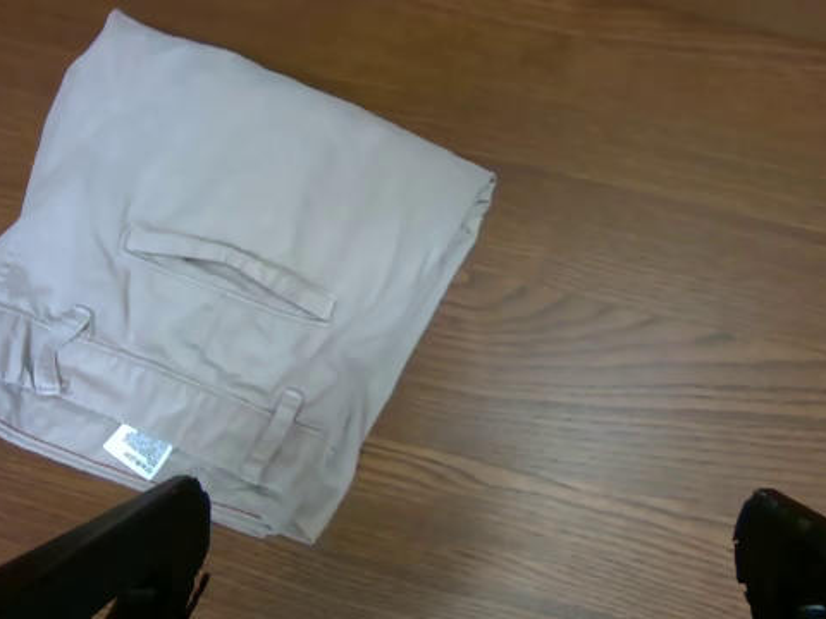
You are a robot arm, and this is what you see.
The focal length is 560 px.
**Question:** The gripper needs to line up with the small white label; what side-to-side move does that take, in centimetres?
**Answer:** Left: 19.4 centimetres

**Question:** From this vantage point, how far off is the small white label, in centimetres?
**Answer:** About 32.3 centimetres

